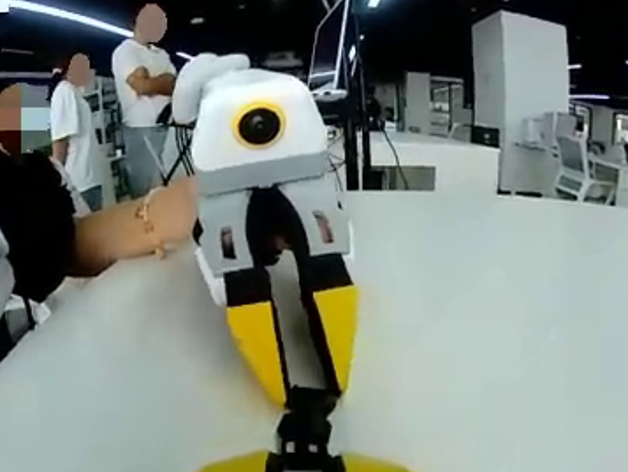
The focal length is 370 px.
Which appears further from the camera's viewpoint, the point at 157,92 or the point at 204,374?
the point at 157,92

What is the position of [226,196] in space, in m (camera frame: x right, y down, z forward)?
(-0.049, -0.023, 0.205)

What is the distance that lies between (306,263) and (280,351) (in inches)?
1.95

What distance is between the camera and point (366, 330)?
21.8 centimetres

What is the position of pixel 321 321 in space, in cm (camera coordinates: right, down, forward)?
(0.3, 4.0, 17.2)

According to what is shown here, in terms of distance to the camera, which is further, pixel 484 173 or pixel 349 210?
pixel 484 173

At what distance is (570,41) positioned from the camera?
3.79m

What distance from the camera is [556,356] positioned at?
0.571 feet

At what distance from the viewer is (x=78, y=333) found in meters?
0.22

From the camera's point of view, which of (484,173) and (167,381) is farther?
(484,173)

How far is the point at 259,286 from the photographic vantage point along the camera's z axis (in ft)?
0.58

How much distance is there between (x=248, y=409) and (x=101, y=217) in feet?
1.01

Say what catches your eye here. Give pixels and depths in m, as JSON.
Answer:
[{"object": "buckle", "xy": [305, 425], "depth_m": 0.133}, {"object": "table", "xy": [597, 404], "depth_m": 0.132}]

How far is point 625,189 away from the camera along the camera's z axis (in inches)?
83.28

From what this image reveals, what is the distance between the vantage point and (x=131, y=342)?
0.700ft

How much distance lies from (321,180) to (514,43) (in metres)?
4.89

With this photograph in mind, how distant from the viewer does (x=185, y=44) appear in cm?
481.9

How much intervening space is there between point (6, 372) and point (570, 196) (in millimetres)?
3566
